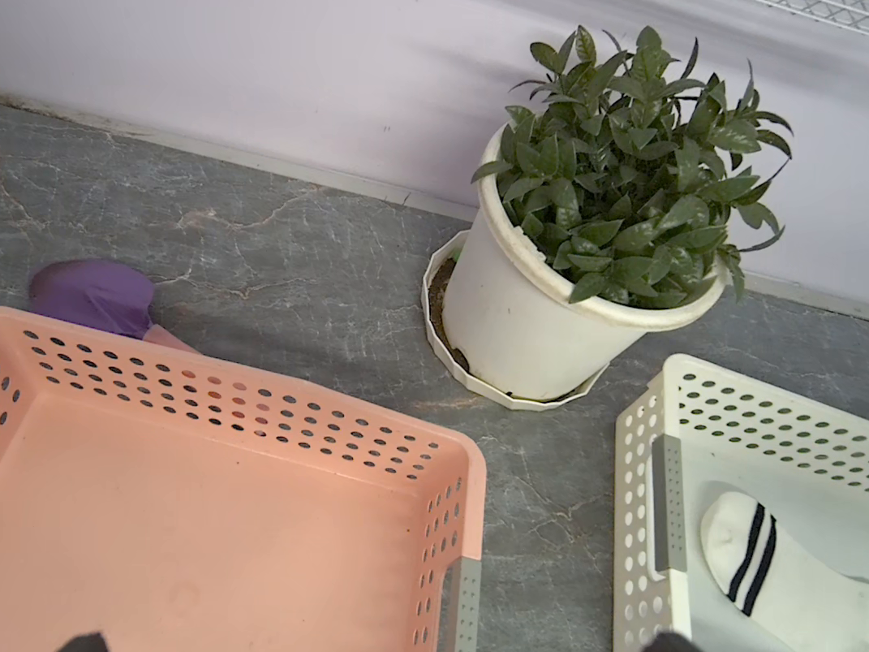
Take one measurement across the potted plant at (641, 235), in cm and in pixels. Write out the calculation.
Real size ~ 16.7 cm
Edge pixels: (482, 164), (742, 280)
Size in the image = sqrt((742 - 482)**2 + (280 - 164)**2) = 285 px
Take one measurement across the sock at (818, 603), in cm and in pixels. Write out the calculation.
Real size ~ 6.4 cm
Edge pixels: (789, 646), (839, 574)
Size in the image = sqrt((839 - 789)**2 + (646 - 574)**2) = 88 px
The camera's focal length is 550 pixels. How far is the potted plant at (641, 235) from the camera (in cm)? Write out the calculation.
Distance from the camera = focal length * real size / size in the image = 550 * 16.7 / 285 = 32.2 cm
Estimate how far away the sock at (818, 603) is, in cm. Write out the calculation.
Distance from the camera = focal length * real size / size in the image = 550 * 6.4 / 88 = 40.0 cm
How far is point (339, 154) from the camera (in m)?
0.527
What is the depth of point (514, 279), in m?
0.334
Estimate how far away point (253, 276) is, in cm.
44.5
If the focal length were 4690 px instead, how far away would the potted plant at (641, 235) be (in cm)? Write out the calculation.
Distance from the camera = focal length * real size / size in the image = 4690 * 16.7 / 285 = 274.8 cm
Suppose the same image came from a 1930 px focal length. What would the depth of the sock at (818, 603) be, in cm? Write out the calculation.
Distance from the camera = focal length * real size / size in the image = 1930 * 6.4 / 88 = 140.4 cm
